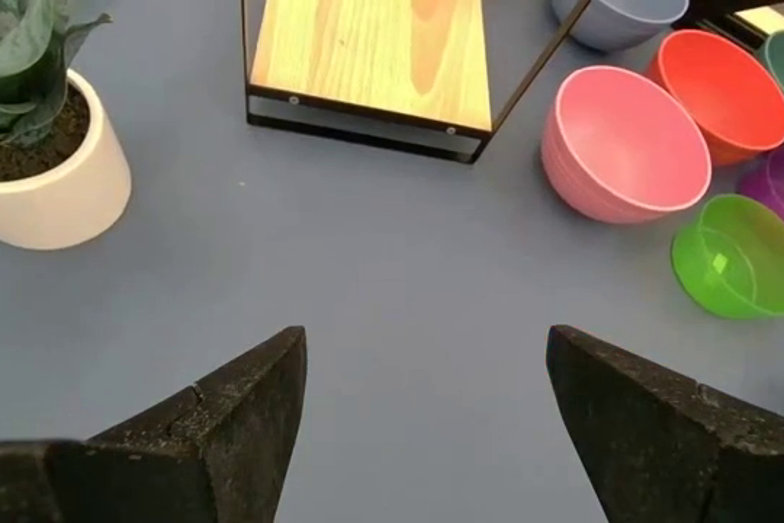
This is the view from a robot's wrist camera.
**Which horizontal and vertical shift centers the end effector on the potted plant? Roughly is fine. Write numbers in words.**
twenty-one centimetres to the left, two centimetres up

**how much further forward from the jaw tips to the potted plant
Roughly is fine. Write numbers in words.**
sixteen centimetres

